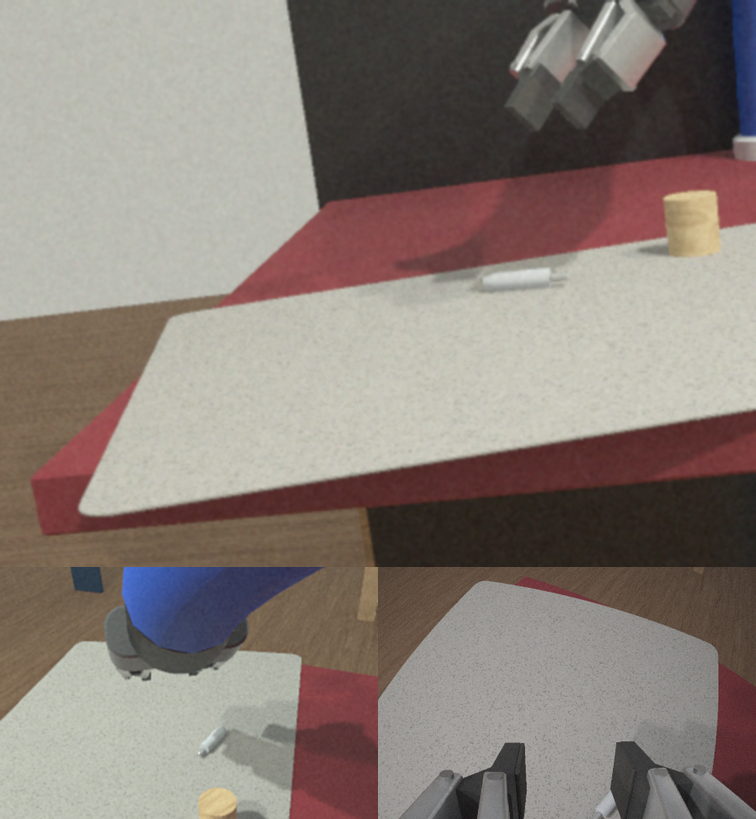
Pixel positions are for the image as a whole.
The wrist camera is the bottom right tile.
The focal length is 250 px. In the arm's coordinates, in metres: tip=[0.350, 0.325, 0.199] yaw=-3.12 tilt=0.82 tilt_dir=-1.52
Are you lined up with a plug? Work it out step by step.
Plug: at (603, 809)
Spot straight below the gripper: (562, 801)
Offset right in the image ≈ 0.031 m
Offset up in the image ≈ -0.008 m
Image right, in the arm's axes = (cos(yaw), sin(yaw)) = (cos(-3.12), sin(-3.12)) = (-1.000, -0.022)
Image up, in the arm's axes = (-sin(yaw), cos(yaw)) = (0.022, -1.000)
Move = offset right × image right + offset up × image up = 0.031 × (-1.000, -0.022) + (-0.008) × (0.022, -1.000) = (-0.031, 0.007) m
New position = tip + move = (0.350, 0.325) + (-0.031, 0.007) = (0.319, 0.332) m
Length of the move = √((-0.031)² + 0.007²) = 0.032 m
Lined up (within 0.02 m)? 0.032 ≥ 0.02, so no
